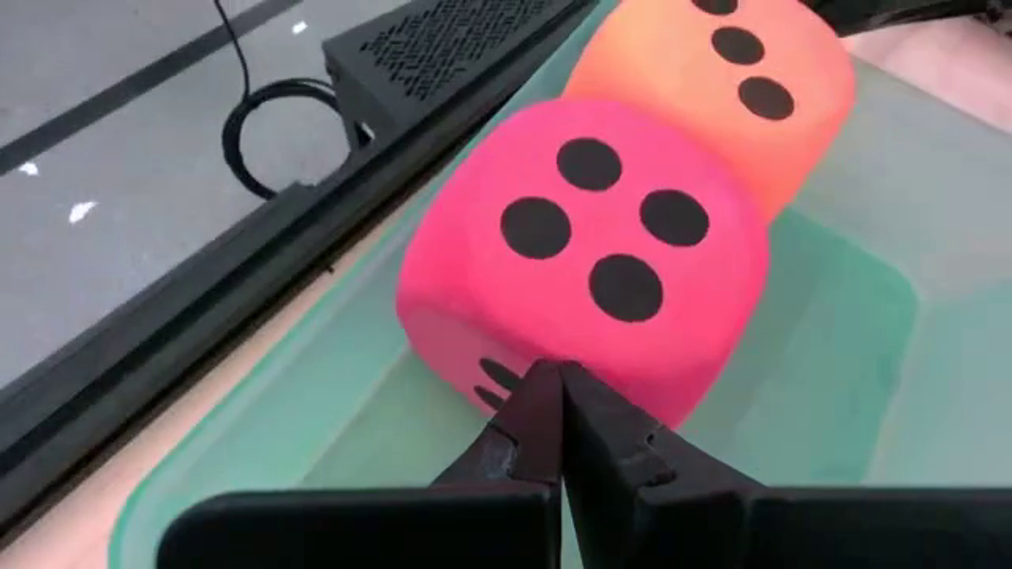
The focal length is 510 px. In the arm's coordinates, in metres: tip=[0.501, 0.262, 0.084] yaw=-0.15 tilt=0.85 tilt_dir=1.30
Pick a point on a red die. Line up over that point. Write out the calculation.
Red die: at (585, 260)
Spot straight below the gripper: (557, 379)
Error right in the picture: about 0.004 m
Error up in the picture: about 0.022 m
Picture right, in the arm's axes = (cos(yaw), sin(yaw)) = (cos(-0.15), sin(-0.15)) = (0.989, -0.149)
Picture up, in the arm's axes = (-sin(yaw), cos(yaw)) = (0.149, 0.989)
Move = error right * picture right + error up * picture up = 0.004 * (0.989, -0.149) + 0.022 * (0.149, 0.989) = (0.007, 0.021) m
Goal = tip + move = (0.501, 0.262) + (0.007, 0.021) = (0.508, 0.283) m
Distance to move = sqrt(0.007^2 + 0.021^2) = 0.022 m
Lined up before moving (within 0.02 m)? 0.022 >= 0.02, so no
